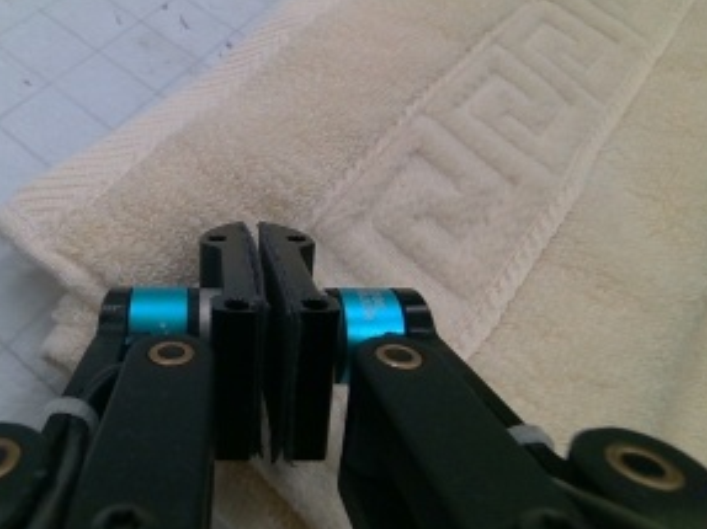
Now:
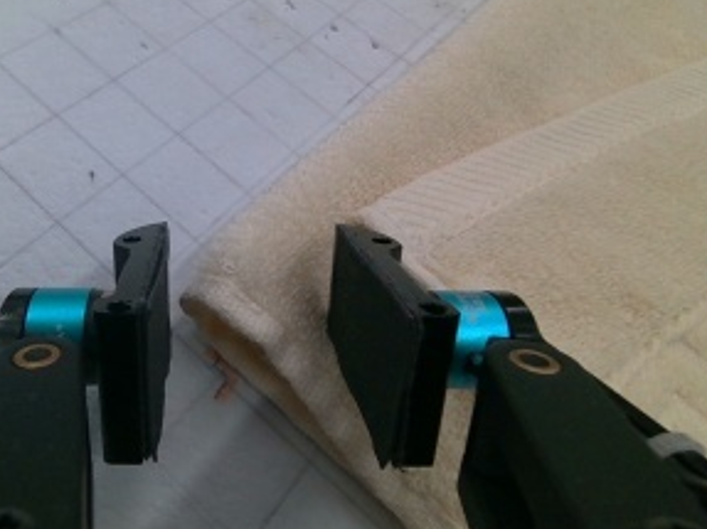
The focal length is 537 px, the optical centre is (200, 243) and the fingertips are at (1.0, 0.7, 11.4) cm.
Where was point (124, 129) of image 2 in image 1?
[2, 173]
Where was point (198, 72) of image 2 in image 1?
[83, 106]
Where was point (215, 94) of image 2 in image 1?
[100, 127]
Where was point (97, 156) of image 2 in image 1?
out of view
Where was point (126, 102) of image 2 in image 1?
[6, 144]
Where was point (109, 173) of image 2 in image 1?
out of view
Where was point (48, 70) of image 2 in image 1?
out of view
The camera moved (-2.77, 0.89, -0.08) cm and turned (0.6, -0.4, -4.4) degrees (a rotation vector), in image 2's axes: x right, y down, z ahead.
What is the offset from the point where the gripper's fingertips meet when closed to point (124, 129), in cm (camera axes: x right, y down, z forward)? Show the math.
Match in image 1: (2, 173)
Lens distortion: small
Without the rotation = (2, 173) rotated by (-0.6, 0.4, 4.4) degrees = (12, 164)
Parallax in x = 12 − 124 = -112 px
Pixels from centre = 12 − 200 = -188 px
Depth = (focal length × move right − pixels from centre × move ahead) / parallax = (537 × (-2.77) − (-188) × (-0.08)) / (-112) = (-1487.49 − 15.04) / (-112) = -1502.53 / (-112) = 13.4 cm
Right of the camera = (x − centre x) × depth / focal length = (124 − 200) × 13.4 / 537 = -1.9 cm
Down from the camera = (y − centre y) × depth / focal length = (129 − 243) × 13.4 / 537 = -2.8 cm
From the fingertips = (right, down, depth) − fingertips = (-1.9, -2.8, 13.4) − (1.0, 0.7, 11.4) = (-2.9, -3.5, 2.0) cm
Between the fingers? no
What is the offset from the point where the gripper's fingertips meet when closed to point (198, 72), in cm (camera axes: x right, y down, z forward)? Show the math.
Match in image 1: (83, 106)
Lens distortion: small
Without the rotation = (83, 106) rotated by (-0.6, 0.4, 4.4) degrees = (98, 104)
Parallax in x = 98 − 198 = -100 px
Pixels from centre = 98 − 200 = -102 px
Depth = (focal length × move right − pixels from centre × move ahead) / parallax = (537 × (-2.77) − (-102) × (-0.08)) / (-100) = (-1487.49 − 8.16) / (-100) = -1495.65 / (-100) = 15.0 cm
Right of the camera = (x − centre x) × depth / focal length = (198 − 200) × 15.0 / 537 = -0.1 cm
Down from the camera = (y − centre y) × depth / focal length = (72 − 243) × 15.0 / 537 = -4.8 cm
From the fingertips = (right, down, depth) − fingertips = (-0.1, -4.8, 15.0) − (1.0, 0.7, 11.4) = (-1.1, -5.5, 3.6) cm
Between the fingers? no
